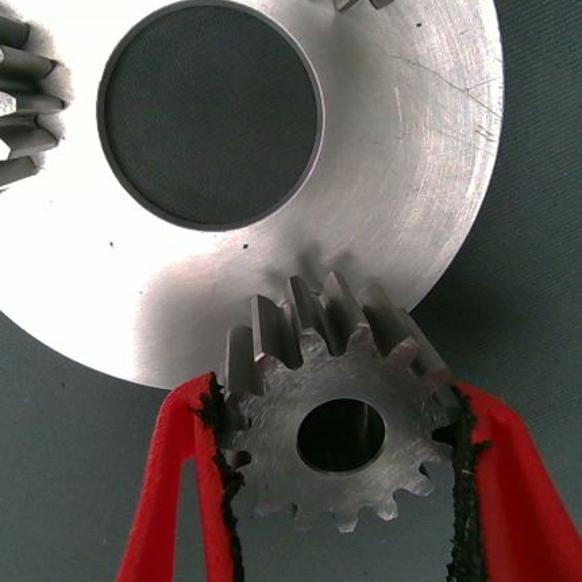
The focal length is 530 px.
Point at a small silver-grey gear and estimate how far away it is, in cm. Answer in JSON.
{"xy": [326, 366], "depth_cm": 8.4}
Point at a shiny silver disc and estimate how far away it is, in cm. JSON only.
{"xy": [130, 292], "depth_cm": 12.6}
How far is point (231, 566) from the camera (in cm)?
6.6
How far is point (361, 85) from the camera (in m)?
0.118
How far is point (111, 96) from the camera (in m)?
0.117
